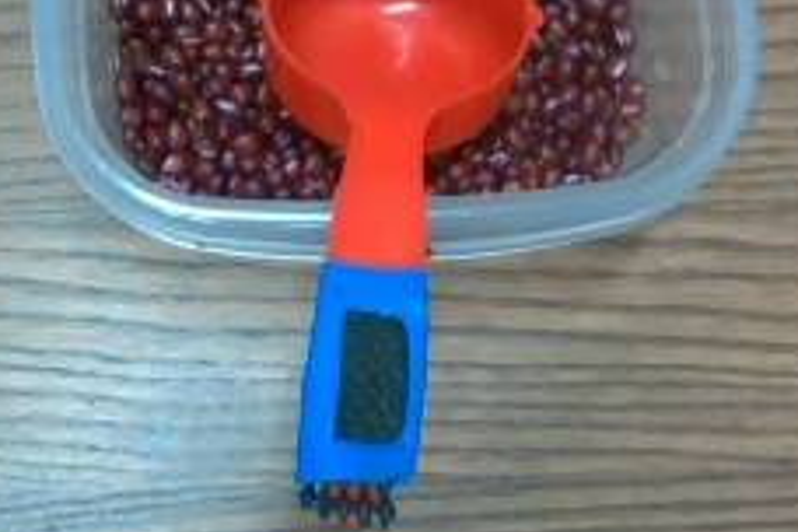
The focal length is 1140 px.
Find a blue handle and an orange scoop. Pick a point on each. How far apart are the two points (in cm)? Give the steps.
Blue handle: at (365, 351), depth ≈ 21.6 cm
Orange scoop: at (404, 19), depth ≈ 29.5 cm
Gap across the image ≈ 8.1 cm
Depth gap = 29.5 - 21.6 = 7.9 cm
Total distance = √(gap across the image² + depth gap²) = √(8.1² + 7.9²) = 11.3 cm
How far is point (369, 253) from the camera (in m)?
0.229
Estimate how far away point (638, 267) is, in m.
0.315
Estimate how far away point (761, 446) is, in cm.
30.8
